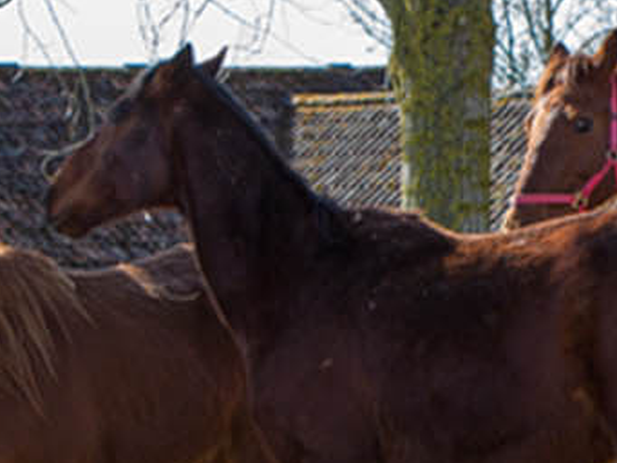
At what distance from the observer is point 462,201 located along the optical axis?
919 cm

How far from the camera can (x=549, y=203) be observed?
285 inches

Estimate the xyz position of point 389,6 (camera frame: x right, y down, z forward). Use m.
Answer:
(0.36, -0.98, 9.24)

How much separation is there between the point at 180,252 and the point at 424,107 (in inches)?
77.9

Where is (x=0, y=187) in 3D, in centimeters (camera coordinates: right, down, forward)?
(-393, -56, 2829)

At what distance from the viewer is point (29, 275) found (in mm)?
6860

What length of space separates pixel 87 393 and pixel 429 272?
1.26 m

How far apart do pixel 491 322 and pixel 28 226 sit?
22.0 metres

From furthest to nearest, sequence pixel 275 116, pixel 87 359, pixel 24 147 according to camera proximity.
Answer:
1. pixel 275 116
2. pixel 24 147
3. pixel 87 359

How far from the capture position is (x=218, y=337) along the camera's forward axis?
717cm

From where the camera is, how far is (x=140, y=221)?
28.7m

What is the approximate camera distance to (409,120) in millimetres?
9191

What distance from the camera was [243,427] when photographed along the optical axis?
23.4 ft

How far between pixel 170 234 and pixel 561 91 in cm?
1966

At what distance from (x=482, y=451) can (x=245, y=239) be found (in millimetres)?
1022

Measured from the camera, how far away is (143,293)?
23.8 ft

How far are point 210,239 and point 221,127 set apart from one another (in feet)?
1.13

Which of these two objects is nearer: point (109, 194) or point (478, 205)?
point (109, 194)

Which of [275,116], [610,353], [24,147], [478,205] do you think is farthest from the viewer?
[275,116]

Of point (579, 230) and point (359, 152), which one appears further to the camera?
point (359, 152)

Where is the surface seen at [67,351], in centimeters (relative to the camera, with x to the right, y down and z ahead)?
(-75, 38, 685)

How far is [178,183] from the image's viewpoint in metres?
6.56

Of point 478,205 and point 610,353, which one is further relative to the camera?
point 478,205
